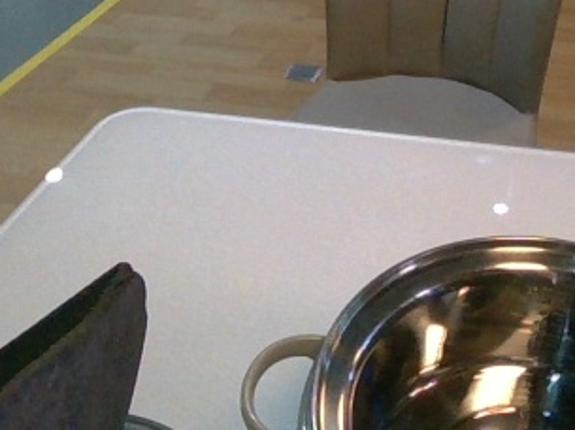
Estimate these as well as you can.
Please tell me the depth of pixel (340,172) as seen from the camera. Reply in plain English.
Answer: Depth: 76.9cm.
what is distance of pixel (255,419) to the camera
Reply in plain English.
Answer: The camera is 38.1cm from pixel (255,419).
Measure pixel (340,172) to pixel (19,363), straight line. Reply in plain English.
Answer: Roughly 69.3cm in a straight line.
